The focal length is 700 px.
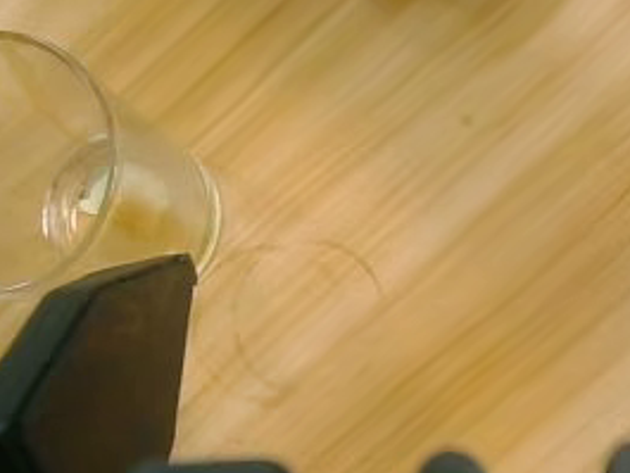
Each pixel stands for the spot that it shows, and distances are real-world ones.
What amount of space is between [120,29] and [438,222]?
0.466 ft

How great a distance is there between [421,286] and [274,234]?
0.191 feet

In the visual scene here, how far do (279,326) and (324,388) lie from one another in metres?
0.028

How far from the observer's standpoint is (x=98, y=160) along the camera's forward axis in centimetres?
28.7

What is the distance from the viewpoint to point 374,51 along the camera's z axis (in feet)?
0.887

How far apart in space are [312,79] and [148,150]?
2.98 inches

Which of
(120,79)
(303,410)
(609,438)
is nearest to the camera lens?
(609,438)

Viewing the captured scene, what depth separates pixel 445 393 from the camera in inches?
9.71

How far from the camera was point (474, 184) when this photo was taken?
0.255m

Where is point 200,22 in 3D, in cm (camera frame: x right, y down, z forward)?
(-4.1, -8.0, 28.8)

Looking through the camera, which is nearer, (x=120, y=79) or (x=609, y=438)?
(x=609, y=438)

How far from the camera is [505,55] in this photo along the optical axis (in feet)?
0.848

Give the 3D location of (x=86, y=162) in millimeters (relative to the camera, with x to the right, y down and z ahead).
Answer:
(-83, -26, 288)

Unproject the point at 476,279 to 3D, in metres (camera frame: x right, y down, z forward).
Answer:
(0.058, 0.015, 0.250)

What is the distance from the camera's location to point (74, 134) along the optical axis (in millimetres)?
291

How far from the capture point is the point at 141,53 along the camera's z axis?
291 millimetres

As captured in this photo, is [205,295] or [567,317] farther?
[205,295]

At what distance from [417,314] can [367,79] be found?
8.9 centimetres

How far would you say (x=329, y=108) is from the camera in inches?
10.69

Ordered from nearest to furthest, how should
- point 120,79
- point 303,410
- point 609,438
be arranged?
1. point 609,438
2. point 303,410
3. point 120,79

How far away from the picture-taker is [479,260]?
0.822 ft

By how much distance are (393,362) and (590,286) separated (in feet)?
0.251

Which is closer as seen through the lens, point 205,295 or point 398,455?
point 398,455
